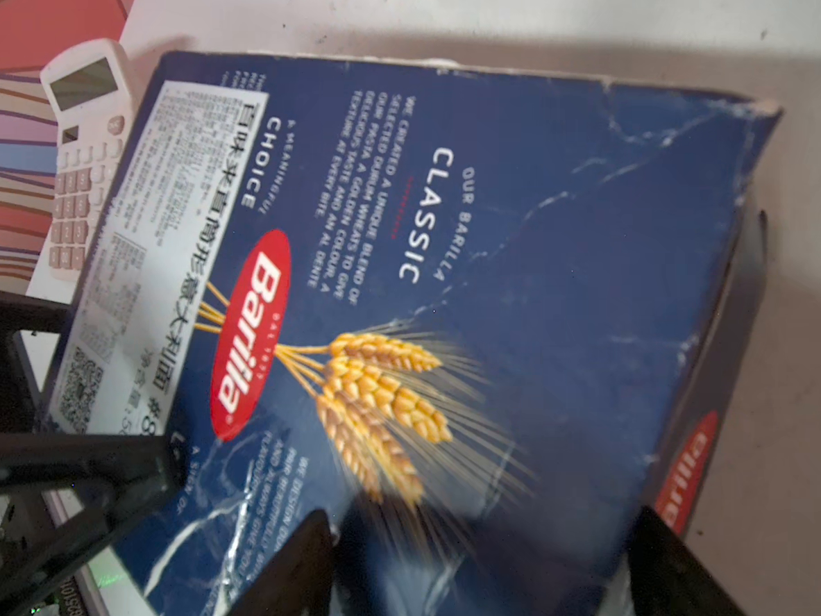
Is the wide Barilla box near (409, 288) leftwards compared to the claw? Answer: yes
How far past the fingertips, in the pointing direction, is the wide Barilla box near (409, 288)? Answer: 1.1 in
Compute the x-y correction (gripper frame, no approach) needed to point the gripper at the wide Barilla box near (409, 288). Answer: left 0.6 in, up 1.5 in
